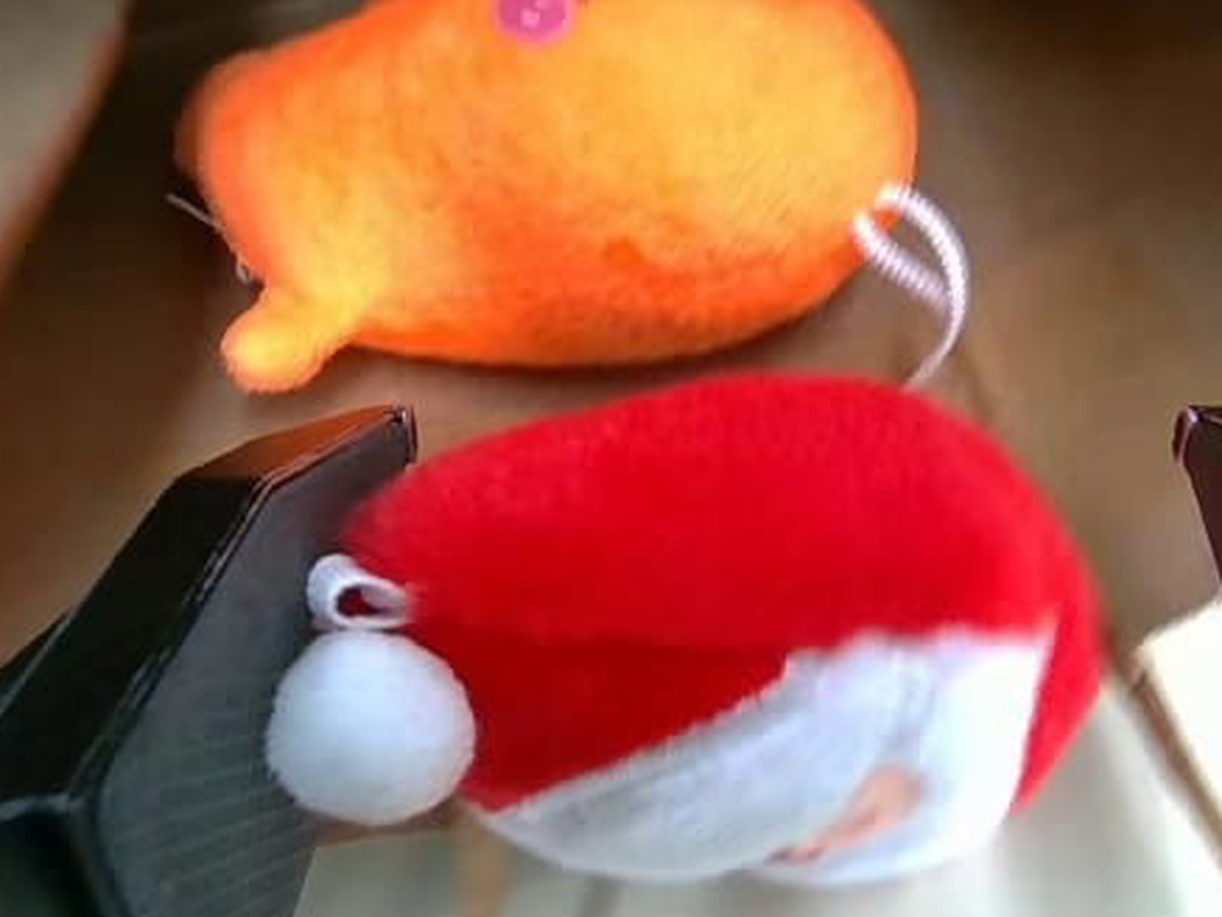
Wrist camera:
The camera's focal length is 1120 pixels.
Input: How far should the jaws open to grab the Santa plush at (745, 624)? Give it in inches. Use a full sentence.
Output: The physical width of the Santa plush at (745, 624) comes out to 1.5 inches.
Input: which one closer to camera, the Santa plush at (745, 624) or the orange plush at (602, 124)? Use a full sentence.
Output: Measured from the camera, the closer of the Santa plush at (745, 624) and the orange plush at (602, 124) is the Santa plush.
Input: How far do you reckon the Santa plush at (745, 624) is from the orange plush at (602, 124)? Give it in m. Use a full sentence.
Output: The Euclidean distance from the Santa plush at (745, 624) to the orange plush at (602, 124) measures 0.070 metres.
